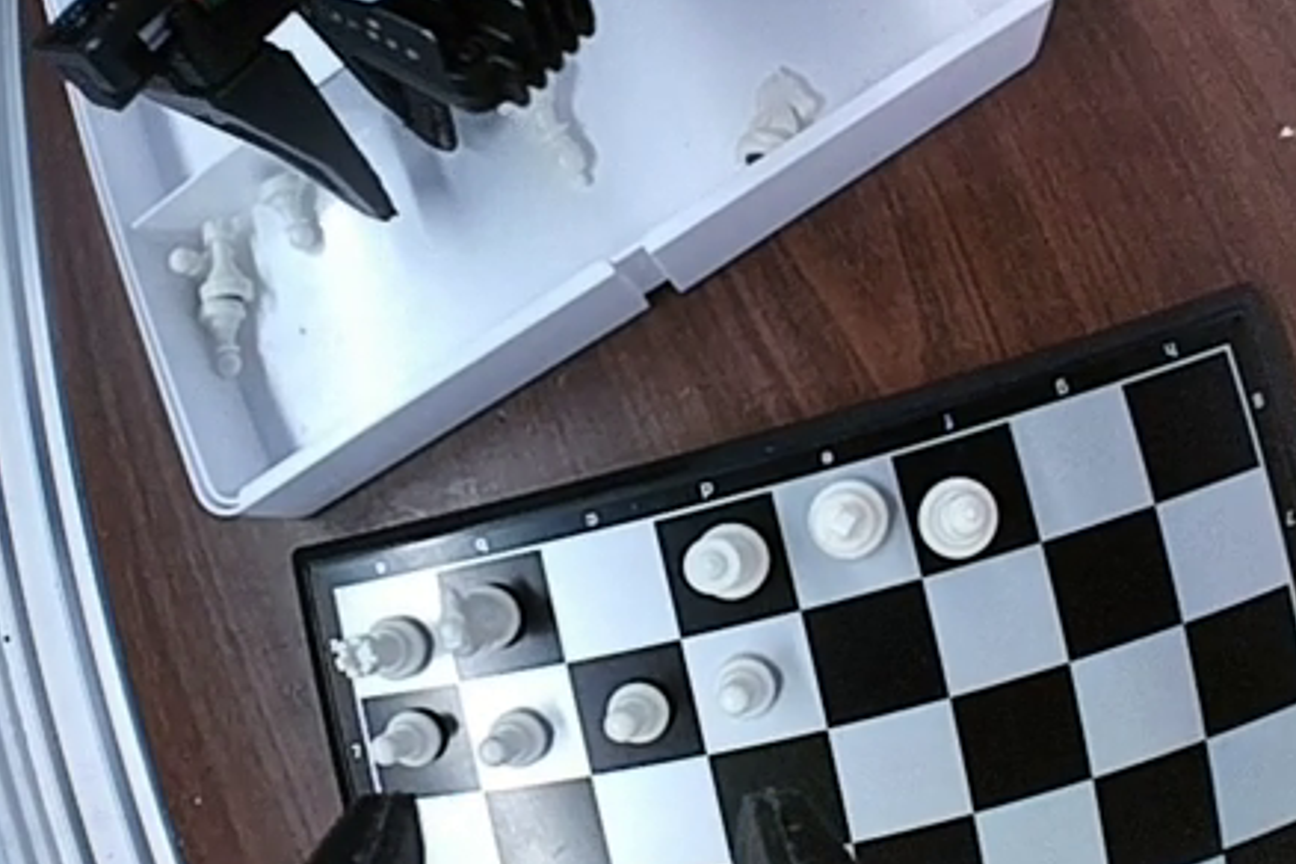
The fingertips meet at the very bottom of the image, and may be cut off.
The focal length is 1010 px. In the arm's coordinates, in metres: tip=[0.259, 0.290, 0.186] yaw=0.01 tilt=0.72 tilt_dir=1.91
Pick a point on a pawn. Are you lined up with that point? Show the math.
Pawn: pixel (519, 744)
Where the gripper would land if lowered straight down: (743, 691)
Error right in the image ≈ -0.060 m
Error up in the image ≈ -0.015 m
Image right, in the arm's axes = (cos(yaw), sin(yaw)) = (cos(0.01), sin(0.01)) = (1.000, 0.010)
Image up, in the arm's axes = (-sin(yaw), cos(yaw)) = (-0.010, 1.000)
Move = error right × image right + error up × image up = -0.060 × (1.000, 0.010) + (-0.015) × (-0.010, 1.000) = (-0.060, -0.016) m
Target = tip + move = (0.259, 0.290) + (-0.060, -0.016) = (0.199, 0.274) m
Length of the move = √((-0.060)² + (-0.016)²) = 0.062 m
Lined up (within 0.02 m)? 0.062 ≥ 0.02, so no
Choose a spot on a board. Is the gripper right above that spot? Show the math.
Board: pixel (1075, 738)
Where the gripper would land if lowered straight down: (743, 691)
Error right in the image ≈ 0.082 m
Error up in the image ≈ -0.020 m
Image right, in the arm's axes = (cos(yaw), sin(yaw)) = (cos(0.01), sin(0.01)) = (1.000, 0.010)
Image up, in the arm's axes = (-sin(yaw), cos(yaw)) = (-0.010, 1.000)
Move = error right × image right + error up × image up = 0.082 × (1.000, 0.010) + (-0.020) × (-0.010, 1.000) = (0.082, -0.019) m
Target = tip + move = (0.259, 0.290) + (0.082, -0.019) = (0.341, 0.271) m
Length of the move = √(0.082² + (-0.019)²) = 0.084 m
Lined up (within 0.02 m)? 0.084 ≥ 0.02, so no
